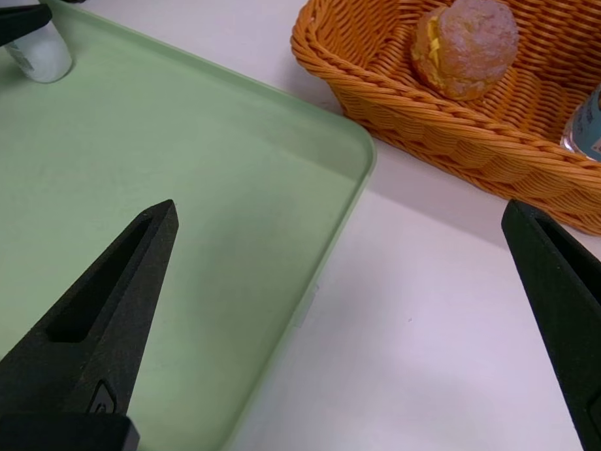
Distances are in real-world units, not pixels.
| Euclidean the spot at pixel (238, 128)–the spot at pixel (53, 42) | 16 cm |
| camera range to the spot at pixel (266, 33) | 39 cm |
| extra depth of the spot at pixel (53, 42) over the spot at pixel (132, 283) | 24 cm |
